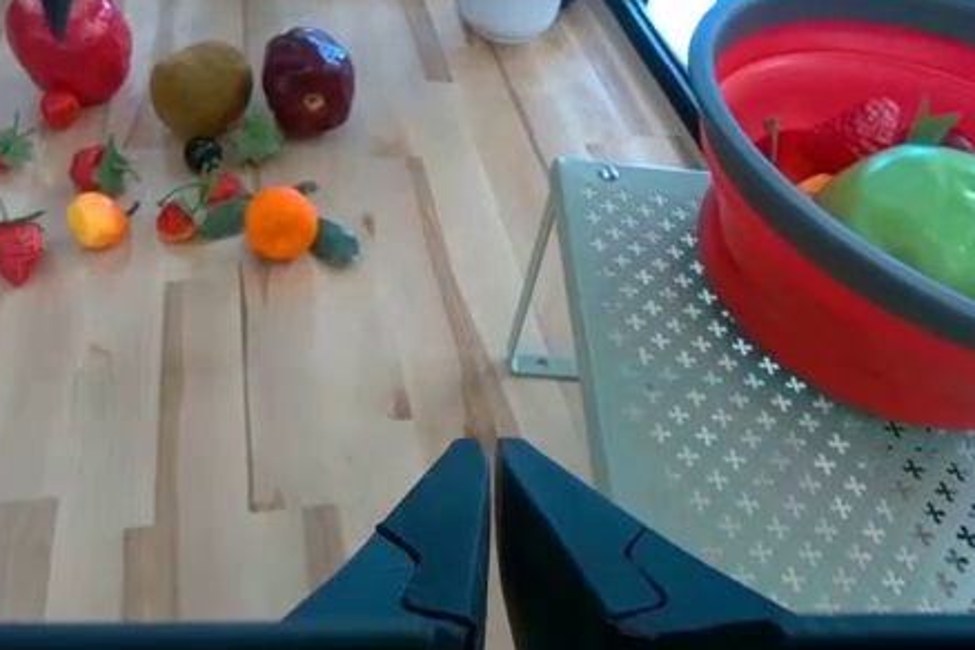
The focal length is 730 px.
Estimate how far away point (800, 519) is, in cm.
22.1
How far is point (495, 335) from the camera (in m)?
0.433
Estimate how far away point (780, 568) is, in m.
0.211
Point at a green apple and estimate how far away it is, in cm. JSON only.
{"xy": [942, 223], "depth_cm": 20.8}
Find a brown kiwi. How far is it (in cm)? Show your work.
Location: (199, 85)
Edge pixels: (156, 113), (251, 69)
Apparent size = sqrt((251 - 156)^2 + (113 - 69)^2) = 105 px
Real size: about 7.1 cm
Distance = focal length * real size / apparent size = 730 * 7.1 / 105 = 49.4 cm
